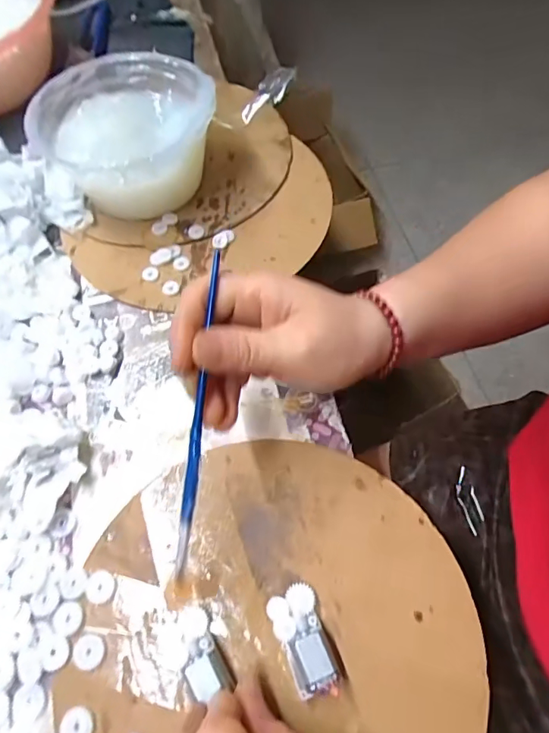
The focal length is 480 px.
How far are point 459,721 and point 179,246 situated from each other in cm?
36.3

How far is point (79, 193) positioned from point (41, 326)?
12.8 centimetres

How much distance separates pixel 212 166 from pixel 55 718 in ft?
1.373

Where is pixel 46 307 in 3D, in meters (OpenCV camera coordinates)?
(-0.176, -0.045, 0.367)

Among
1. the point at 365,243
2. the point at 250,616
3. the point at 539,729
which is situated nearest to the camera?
the point at 250,616

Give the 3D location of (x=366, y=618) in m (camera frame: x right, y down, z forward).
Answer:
(0.051, 0.140, 0.264)

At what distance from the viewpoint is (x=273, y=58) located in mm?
1464

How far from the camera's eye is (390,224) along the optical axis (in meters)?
1.314

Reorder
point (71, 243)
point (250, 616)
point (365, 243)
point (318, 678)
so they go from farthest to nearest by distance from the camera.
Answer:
point (365, 243)
point (71, 243)
point (250, 616)
point (318, 678)

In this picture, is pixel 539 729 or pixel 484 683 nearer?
pixel 484 683

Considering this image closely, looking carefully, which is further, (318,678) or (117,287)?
(117,287)

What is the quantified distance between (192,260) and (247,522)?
8.40 inches

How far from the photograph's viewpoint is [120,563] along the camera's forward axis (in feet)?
0.928

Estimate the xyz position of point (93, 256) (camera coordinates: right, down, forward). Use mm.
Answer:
(-151, -91, 397)

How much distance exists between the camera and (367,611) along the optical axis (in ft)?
0.872

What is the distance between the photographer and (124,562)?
0.283 metres

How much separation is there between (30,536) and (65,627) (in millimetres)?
58

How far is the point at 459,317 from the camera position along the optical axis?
28.4 cm

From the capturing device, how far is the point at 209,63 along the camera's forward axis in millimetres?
552

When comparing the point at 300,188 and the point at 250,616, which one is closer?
the point at 250,616

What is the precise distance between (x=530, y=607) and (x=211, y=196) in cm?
39.4

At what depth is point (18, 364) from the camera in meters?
0.336

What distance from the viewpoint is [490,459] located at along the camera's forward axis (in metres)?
0.383
